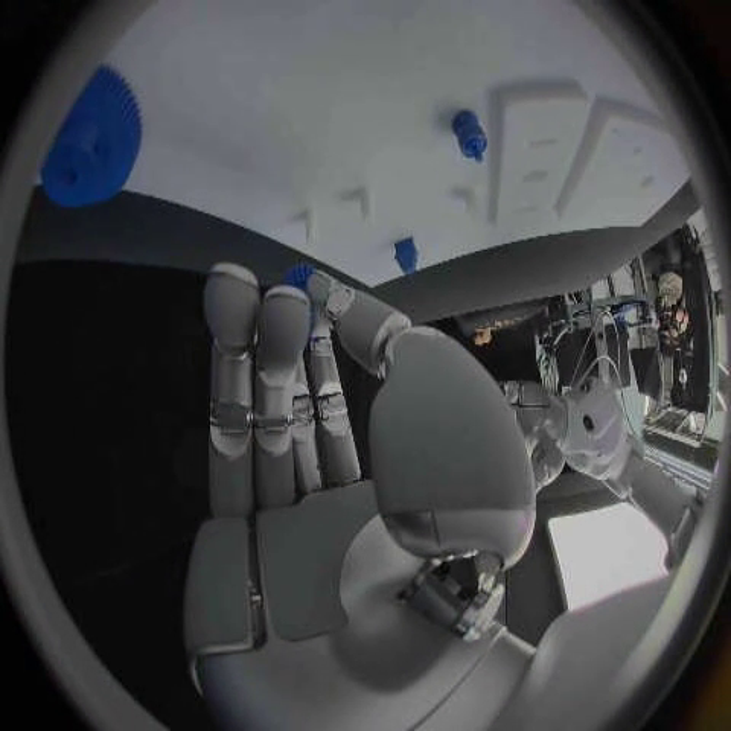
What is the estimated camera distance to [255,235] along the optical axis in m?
0.137

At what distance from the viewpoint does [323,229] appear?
14.5 cm

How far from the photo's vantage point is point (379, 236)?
165mm

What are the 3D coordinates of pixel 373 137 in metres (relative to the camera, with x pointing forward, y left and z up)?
(0.078, -0.007, 0.090)

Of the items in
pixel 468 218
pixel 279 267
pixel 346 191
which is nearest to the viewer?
pixel 346 191

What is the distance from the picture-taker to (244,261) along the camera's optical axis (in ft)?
0.552

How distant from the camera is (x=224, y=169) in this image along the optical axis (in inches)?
2.90

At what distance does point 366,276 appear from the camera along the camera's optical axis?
0.242m

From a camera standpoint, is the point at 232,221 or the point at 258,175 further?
the point at 232,221

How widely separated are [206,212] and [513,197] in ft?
0.695

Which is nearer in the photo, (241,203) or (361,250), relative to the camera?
(241,203)

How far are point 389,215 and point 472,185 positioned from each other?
0.064 metres

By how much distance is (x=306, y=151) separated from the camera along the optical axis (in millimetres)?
80

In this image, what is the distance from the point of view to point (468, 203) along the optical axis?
0.125 metres

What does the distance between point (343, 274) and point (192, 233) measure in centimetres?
16.6

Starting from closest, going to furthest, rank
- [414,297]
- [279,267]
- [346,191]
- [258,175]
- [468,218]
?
[258,175] < [346,191] < [468,218] < [279,267] < [414,297]

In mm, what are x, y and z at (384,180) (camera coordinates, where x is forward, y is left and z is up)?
(106, -16, 91)

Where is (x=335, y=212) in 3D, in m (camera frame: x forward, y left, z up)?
(0.129, 0.017, 0.086)

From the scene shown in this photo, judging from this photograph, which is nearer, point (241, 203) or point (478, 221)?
point (241, 203)

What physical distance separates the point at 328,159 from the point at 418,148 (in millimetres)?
49

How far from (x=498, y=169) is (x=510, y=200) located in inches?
1.45

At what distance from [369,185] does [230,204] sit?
0.286 ft

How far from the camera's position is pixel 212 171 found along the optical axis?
71 millimetres
